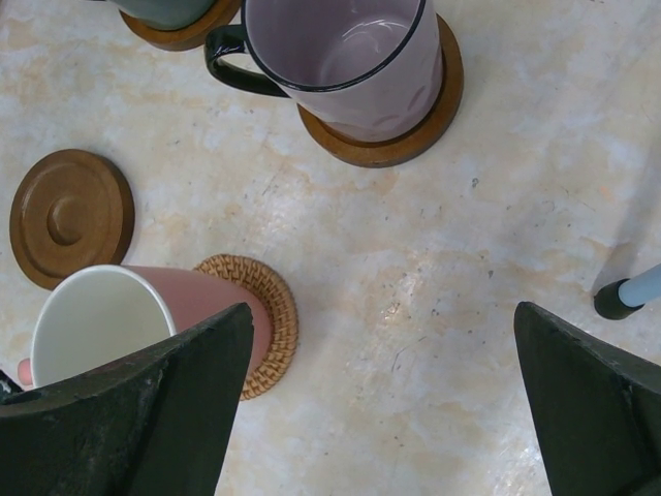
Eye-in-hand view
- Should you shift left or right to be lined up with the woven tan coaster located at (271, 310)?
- Left.
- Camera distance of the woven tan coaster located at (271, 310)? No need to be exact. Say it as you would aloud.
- Thirty centimetres.
